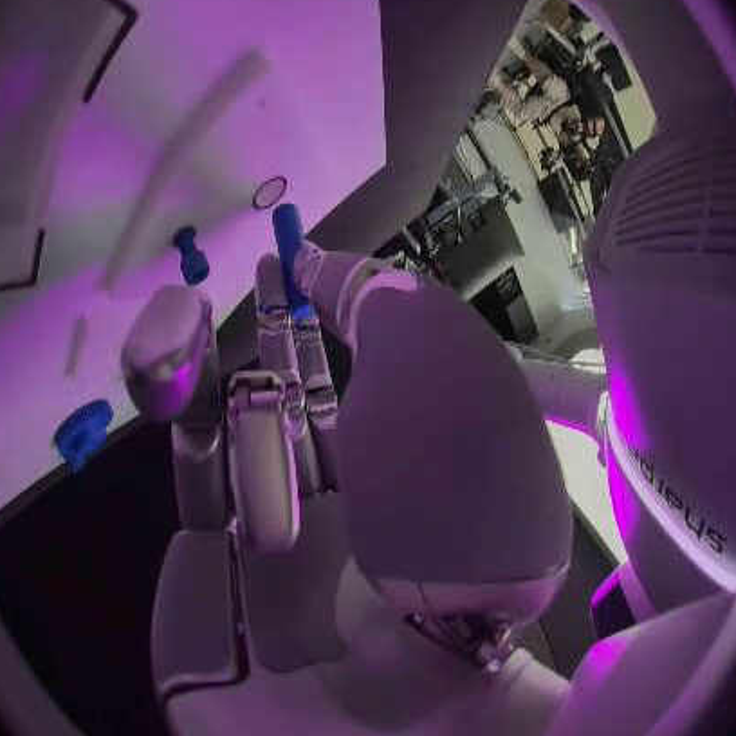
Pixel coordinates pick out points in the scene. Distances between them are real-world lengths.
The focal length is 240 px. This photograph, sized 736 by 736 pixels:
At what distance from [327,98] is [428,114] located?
4.95 inches

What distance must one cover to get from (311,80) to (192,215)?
0.072 meters

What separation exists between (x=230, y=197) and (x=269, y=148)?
0.090 ft

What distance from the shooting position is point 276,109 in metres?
0.074

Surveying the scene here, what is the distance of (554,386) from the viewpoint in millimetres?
377

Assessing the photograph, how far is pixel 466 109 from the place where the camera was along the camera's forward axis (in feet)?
0.612

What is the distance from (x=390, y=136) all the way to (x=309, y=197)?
0.258 ft

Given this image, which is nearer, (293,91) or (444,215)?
(293,91)

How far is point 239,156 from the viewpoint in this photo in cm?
8.0

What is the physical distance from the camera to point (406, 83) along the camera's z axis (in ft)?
0.363

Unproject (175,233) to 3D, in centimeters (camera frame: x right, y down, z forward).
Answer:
(-8.9, -4.9, 8.4)

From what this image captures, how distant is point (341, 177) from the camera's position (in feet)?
0.545

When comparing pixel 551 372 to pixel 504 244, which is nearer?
pixel 551 372

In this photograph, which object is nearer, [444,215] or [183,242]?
[183,242]

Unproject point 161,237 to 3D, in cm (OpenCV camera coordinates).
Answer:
(-9.3, -4.6, 7.8)

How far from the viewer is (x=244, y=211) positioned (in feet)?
0.372

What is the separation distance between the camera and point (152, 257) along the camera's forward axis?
0.272 ft
